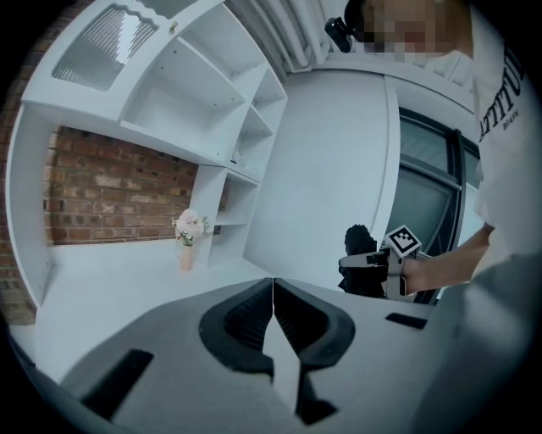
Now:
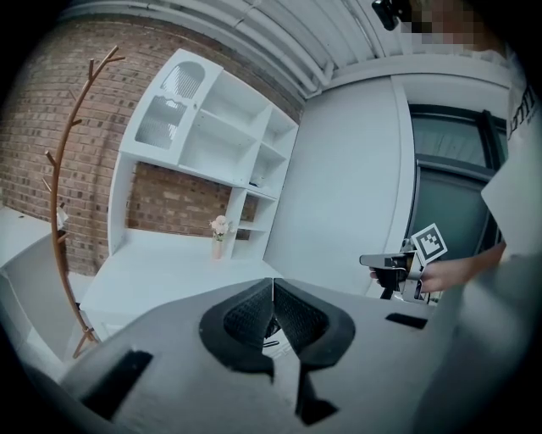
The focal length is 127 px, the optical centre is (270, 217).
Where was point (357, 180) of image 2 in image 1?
[345, 168]
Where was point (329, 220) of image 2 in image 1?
[314, 209]
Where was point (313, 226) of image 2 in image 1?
[296, 214]
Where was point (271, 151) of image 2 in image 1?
[258, 120]
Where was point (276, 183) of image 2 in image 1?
[259, 163]
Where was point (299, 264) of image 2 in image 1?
[280, 255]
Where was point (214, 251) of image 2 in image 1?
[182, 260]
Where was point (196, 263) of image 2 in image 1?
[164, 286]
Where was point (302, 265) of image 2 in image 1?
[284, 256]
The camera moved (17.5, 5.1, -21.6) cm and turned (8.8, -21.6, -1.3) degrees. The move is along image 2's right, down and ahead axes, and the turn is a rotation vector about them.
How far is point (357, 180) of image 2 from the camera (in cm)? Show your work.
In image 1: (345, 168)
Lens distortion: too large to triangulate
Estimated depth ≈ 81.9 cm
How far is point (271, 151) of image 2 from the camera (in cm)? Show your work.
In image 1: (258, 120)
Lens distortion: too large to triangulate
Estimated depth ≈ 86.0 cm
